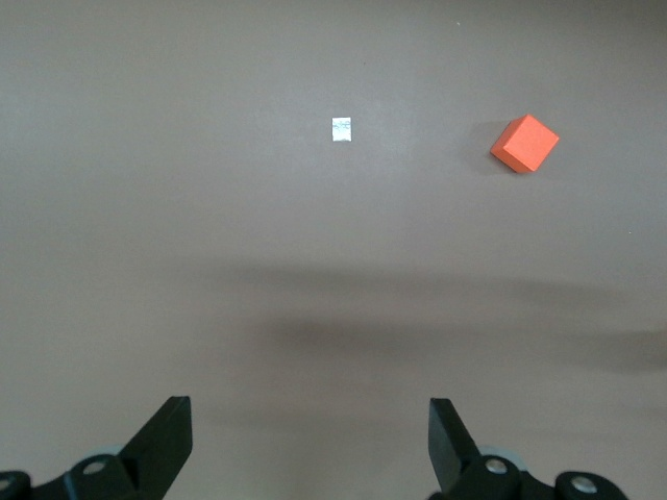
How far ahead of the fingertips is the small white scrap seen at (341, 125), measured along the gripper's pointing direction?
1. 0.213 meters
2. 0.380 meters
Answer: 2
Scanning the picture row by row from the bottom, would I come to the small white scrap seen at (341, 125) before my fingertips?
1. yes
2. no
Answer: 2
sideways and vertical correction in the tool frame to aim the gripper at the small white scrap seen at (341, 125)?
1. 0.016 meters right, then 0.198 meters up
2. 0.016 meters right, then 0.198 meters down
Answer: 1
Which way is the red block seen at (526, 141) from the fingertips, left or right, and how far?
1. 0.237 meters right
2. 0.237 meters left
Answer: 1
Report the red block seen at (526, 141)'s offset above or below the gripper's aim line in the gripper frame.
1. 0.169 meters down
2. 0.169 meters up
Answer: 2
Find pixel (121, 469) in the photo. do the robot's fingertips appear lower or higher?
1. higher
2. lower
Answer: 1
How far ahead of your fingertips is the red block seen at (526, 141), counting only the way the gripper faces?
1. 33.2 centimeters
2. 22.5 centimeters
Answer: 1
